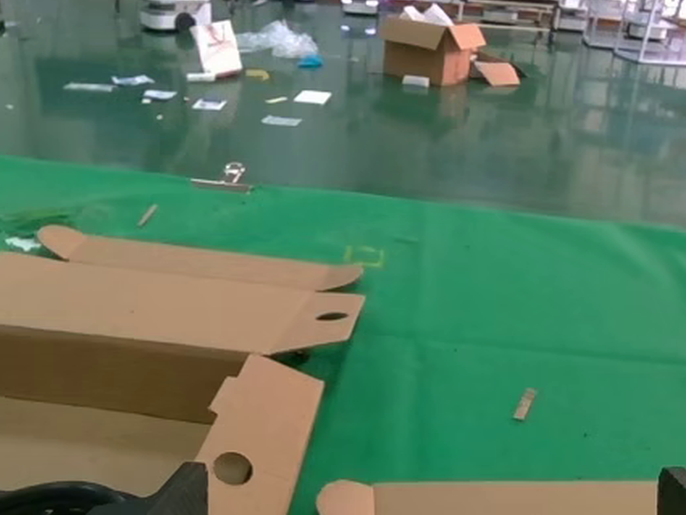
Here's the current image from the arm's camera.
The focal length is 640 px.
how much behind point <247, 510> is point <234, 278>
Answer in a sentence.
Point <234, 278> is farther by 26.8 cm.
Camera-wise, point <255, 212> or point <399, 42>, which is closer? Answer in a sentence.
The closer one is point <255, 212>.
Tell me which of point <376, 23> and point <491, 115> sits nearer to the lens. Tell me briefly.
point <491, 115>
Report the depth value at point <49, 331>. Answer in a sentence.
It's 41.6 cm away.
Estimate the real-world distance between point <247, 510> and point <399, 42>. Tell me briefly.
Around 389.9 cm.
